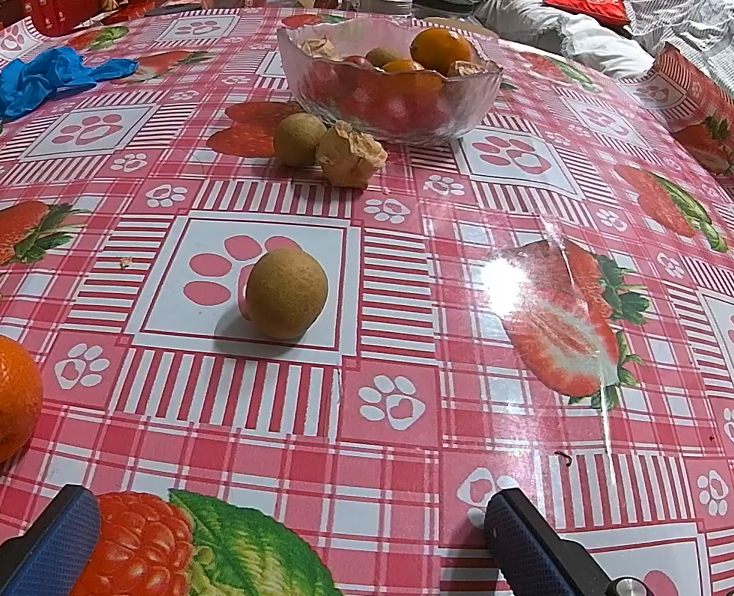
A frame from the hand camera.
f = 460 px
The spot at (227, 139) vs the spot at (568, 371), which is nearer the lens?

spot at (568, 371)

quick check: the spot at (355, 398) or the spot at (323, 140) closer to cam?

spot at (355, 398)

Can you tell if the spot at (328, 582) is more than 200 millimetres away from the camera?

no

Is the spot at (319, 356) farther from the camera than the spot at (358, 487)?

yes

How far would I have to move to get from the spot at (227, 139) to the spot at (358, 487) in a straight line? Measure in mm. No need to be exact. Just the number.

192

